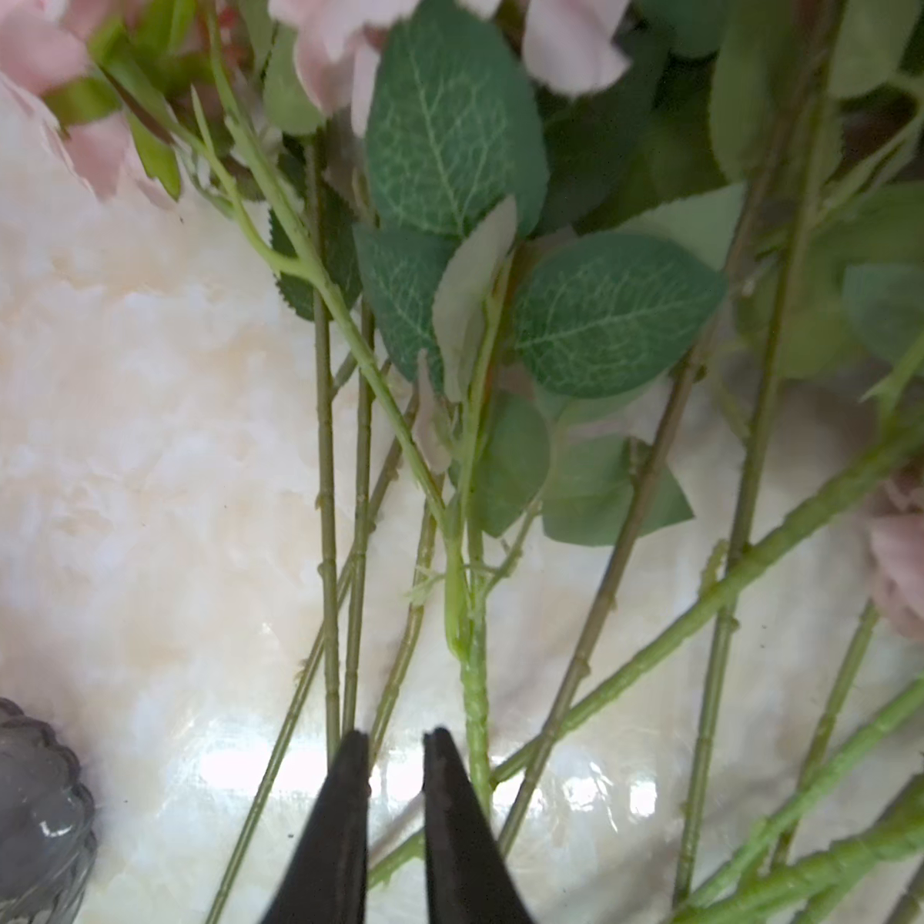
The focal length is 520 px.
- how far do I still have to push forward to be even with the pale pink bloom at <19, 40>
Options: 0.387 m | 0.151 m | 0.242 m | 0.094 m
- 0.094 m
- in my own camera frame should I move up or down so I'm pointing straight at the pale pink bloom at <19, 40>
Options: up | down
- up
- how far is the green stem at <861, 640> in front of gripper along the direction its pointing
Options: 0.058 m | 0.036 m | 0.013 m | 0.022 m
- 0.036 m
